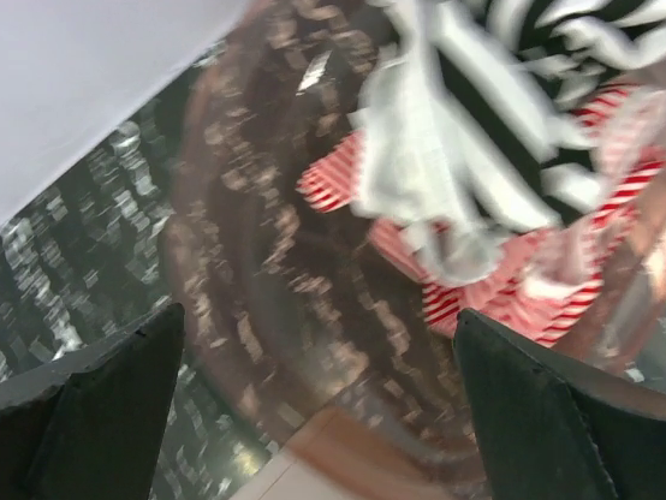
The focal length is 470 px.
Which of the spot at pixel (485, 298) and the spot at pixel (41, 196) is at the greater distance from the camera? The spot at pixel (41, 196).
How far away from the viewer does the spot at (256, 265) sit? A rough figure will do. Approx. 485 millimetres.
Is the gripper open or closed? It is open
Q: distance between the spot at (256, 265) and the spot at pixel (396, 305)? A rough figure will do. Approx. 149 millimetres.
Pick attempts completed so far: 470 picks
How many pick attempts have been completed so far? 470 picks
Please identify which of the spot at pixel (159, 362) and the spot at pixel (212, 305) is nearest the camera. The spot at pixel (159, 362).
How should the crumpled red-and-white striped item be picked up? Pinch a raised fold gently and lift slowly so it doesn't snag on anything around it.
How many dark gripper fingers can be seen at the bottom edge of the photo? Two
